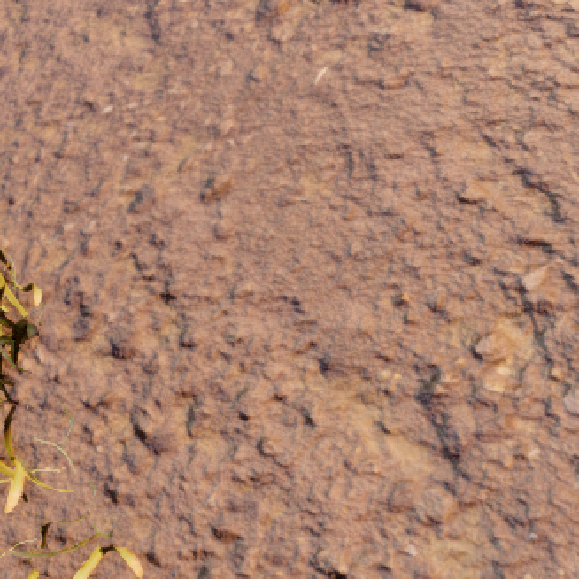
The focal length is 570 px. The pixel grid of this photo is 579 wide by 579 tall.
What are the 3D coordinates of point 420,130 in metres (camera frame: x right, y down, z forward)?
(0.96, -1.13, 4.54)

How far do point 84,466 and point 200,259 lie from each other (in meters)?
1.80

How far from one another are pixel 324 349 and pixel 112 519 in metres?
1.83

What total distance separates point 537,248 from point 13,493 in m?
3.71

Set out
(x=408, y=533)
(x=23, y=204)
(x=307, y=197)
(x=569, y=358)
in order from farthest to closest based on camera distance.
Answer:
1. (x=23, y=204)
2. (x=307, y=197)
3. (x=569, y=358)
4. (x=408, y=533)

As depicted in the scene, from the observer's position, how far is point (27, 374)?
4.39m

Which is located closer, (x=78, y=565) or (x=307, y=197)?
(x=78, y=565)

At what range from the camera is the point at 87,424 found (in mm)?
3989

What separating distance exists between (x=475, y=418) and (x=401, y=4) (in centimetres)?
367

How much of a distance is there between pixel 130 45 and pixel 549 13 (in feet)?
12.7

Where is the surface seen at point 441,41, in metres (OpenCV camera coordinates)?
(1.18, -1.88, 4.93)

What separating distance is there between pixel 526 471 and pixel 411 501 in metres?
0.65

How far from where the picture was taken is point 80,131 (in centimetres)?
574

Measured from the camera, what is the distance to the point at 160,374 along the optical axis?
13.3 feet

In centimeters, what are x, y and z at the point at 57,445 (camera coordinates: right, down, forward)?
(-171, 116, 396)

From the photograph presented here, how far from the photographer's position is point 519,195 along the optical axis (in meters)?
4.02

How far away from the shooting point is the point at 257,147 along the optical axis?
4.94 meters

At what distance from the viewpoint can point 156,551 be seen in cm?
334

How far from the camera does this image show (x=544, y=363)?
3383 millimetres

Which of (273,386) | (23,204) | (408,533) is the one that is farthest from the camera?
(23,204)

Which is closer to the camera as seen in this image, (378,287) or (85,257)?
(378,287)

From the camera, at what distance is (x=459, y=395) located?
134 inches
